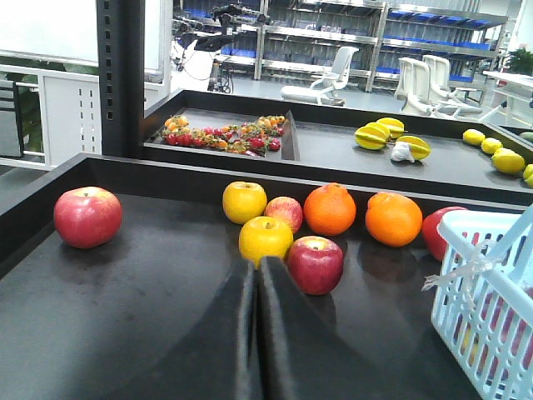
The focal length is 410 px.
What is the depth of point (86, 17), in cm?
153.5
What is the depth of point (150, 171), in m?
0.81
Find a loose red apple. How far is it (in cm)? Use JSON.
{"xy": [316, 264], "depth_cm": 55.9}
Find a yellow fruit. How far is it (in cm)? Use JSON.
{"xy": [266, 240], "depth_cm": 60.1}
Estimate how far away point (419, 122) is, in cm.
157.1
